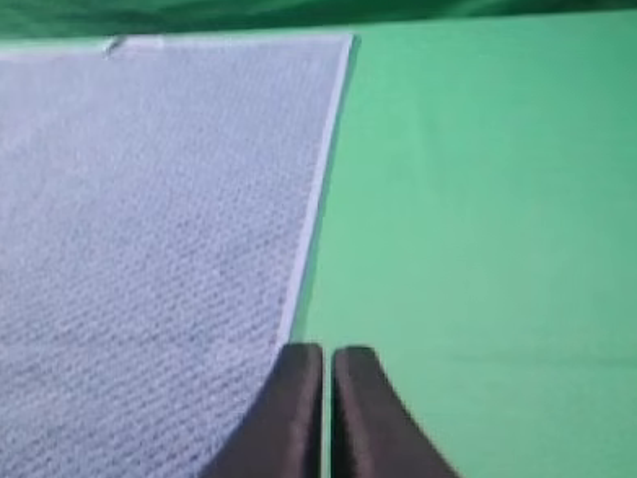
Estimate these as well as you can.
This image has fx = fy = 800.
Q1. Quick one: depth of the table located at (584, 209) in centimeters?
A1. Approximately 48.4 cm.

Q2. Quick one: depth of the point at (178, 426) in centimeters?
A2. Approximately 41.6 cm.

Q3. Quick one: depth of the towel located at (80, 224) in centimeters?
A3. Approximately 54.5 cm.

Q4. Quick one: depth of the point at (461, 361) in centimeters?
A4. Approximately 42.0 cm.

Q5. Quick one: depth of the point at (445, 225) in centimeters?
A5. Approximately 49.2 cm.

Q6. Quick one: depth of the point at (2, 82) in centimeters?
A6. Approximately 71.2 cm.

